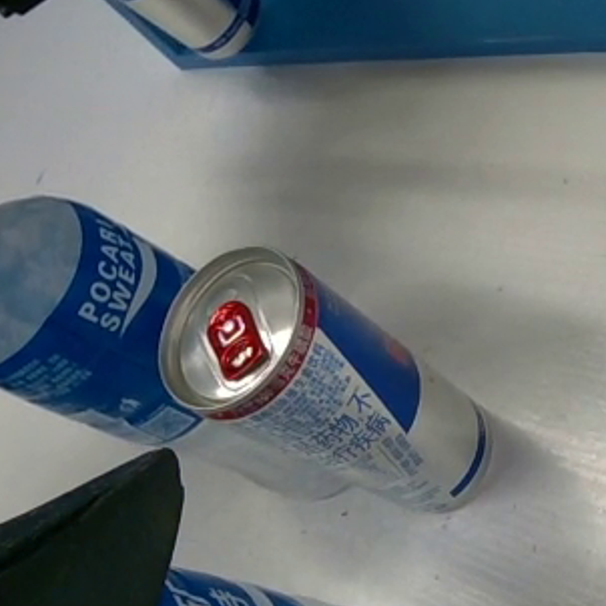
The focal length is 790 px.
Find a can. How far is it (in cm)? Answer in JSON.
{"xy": [269, 354], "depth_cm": 21.5}
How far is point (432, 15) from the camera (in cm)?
41.7
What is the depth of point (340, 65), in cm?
45.2
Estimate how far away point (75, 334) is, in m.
0.224
